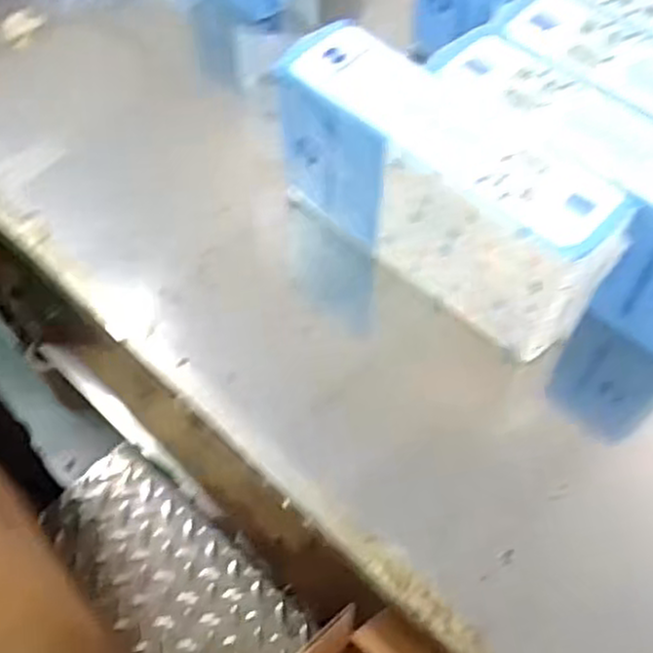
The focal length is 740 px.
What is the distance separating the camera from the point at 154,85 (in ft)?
3.00

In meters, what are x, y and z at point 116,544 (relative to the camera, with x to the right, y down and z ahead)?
(-0.273, 0.283, 0.940)

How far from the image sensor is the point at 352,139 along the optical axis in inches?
26.16

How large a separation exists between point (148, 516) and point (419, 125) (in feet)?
2.00

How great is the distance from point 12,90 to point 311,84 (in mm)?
388

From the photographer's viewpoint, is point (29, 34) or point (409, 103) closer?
point (409, 103)

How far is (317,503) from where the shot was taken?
0.62 meters

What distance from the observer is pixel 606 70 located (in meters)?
0.67

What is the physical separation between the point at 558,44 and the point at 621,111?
4.17 inches

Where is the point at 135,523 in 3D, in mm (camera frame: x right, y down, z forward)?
(-250, 260, 955)

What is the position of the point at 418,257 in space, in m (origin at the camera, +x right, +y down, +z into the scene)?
(0.086, -0.062, 0.706)

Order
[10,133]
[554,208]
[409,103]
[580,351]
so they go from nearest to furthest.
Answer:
[554,208] < [409,103] < [580,351] < [10,133]

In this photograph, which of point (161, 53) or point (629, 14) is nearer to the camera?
point (629, 14)

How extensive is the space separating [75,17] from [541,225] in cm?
69.8

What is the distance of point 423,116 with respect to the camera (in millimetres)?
644

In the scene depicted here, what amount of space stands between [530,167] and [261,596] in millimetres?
596

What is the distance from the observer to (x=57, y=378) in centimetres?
140.9

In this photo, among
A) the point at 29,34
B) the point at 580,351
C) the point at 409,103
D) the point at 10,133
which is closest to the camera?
the point at 409,103

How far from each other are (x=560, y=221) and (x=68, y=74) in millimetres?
605

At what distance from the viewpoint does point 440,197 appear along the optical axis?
62.8 cm

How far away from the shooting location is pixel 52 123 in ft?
2.82

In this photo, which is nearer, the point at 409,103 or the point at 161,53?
the point at 409,103

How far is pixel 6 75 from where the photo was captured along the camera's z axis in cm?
86.2
